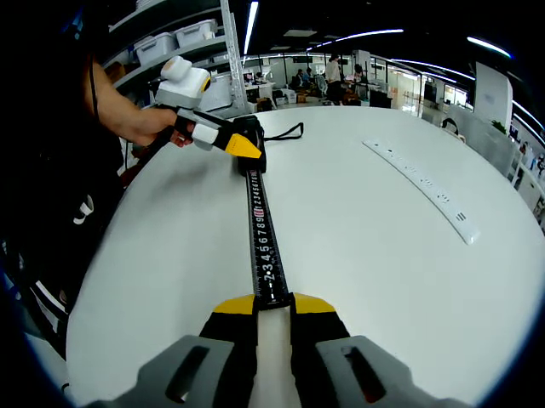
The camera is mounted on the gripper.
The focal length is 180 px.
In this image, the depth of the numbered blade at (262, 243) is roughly 6.3 in.
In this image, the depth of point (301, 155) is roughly 12.3 in.
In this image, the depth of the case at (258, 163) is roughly 10.2 in.
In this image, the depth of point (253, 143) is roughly 9.8 in.
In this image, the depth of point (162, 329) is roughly 4.4 in.
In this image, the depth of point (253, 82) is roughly 144.6 in.
